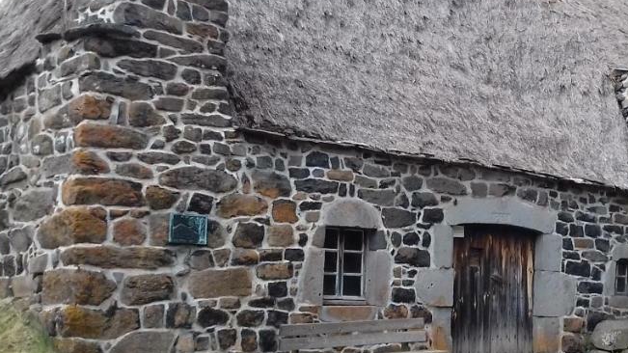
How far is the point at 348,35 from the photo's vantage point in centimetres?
1239

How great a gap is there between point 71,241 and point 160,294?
37.5 inches

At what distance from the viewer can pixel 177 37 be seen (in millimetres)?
9653

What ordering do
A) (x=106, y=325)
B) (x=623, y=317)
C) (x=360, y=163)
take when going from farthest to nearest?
1. (x=623, y=317)
2. (x=360, y=163)
3. (x=106, y=325)

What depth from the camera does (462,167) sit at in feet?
38.7

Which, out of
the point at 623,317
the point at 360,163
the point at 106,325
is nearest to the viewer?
the point at 106,325

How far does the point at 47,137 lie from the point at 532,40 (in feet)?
26.2

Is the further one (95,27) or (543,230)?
(543,230)

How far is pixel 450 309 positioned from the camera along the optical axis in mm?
11649

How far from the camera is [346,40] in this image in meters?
12.3

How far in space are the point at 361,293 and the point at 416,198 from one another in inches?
51.7

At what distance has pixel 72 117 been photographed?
9273 millimetres

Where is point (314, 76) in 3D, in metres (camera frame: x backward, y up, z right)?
(-11.32, 1.16, 0.01)

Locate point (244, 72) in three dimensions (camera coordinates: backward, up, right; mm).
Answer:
(-10659, 1129, -746)

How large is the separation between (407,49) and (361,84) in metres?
1.47

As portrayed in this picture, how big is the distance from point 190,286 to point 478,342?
436 centimetres

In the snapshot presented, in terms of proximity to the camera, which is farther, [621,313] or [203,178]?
[621,313]

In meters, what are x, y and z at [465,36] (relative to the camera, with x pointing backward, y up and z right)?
(-13.99, 2.05, 2.21)

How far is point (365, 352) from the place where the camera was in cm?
1064

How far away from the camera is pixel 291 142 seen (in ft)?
33.9

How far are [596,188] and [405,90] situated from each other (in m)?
3.21

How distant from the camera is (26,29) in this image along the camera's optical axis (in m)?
11.3

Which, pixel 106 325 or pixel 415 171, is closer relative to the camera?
pixel 106 325
